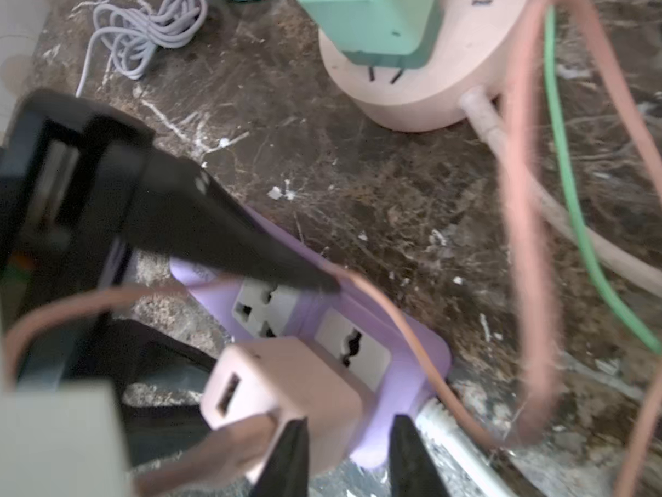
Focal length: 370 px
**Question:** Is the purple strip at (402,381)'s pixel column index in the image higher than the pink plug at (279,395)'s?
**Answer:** yes

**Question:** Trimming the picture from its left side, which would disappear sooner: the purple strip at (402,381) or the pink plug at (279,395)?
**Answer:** the pink plug

